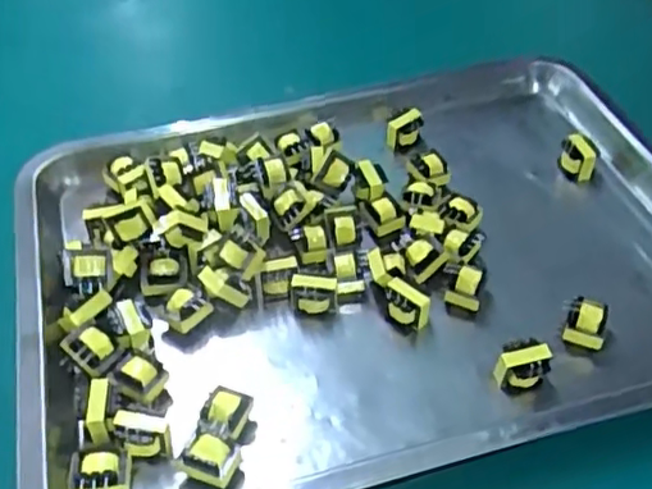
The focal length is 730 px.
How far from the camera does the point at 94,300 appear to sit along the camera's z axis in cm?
38.2

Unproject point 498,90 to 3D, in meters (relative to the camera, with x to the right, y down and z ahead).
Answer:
(0.120, -0.107, 0.518)

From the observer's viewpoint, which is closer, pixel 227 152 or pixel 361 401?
pixel 361 401

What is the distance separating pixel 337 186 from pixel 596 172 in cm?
16.7

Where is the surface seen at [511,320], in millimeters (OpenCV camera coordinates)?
(101, 42, 396)

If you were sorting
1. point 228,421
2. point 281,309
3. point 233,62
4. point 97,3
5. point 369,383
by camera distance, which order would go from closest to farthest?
point 228,421 → point 369,383 → point 281,309 → point 97,3 → point 233,62

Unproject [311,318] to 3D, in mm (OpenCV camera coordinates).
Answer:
(-8, 41, 404)

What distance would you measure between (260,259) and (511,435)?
160 millimetres

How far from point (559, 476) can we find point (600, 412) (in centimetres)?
3.5

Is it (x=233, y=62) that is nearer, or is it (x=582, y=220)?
(x=582, y=220)

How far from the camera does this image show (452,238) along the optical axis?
41.4cm

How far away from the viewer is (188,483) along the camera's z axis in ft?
1.09

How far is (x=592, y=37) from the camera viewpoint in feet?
3.32

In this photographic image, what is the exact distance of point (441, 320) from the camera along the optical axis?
15.75 inches

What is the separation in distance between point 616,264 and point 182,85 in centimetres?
62.3

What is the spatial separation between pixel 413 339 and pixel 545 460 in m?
0.10

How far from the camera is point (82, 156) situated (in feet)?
1.58

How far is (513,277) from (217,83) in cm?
65.3

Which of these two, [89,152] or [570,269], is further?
[89,152]

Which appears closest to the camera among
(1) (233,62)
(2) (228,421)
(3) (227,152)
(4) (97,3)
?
(2) (228,421)

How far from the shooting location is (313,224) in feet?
1.42

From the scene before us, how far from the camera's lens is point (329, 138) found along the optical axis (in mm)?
473

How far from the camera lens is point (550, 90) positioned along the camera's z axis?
0.51 m
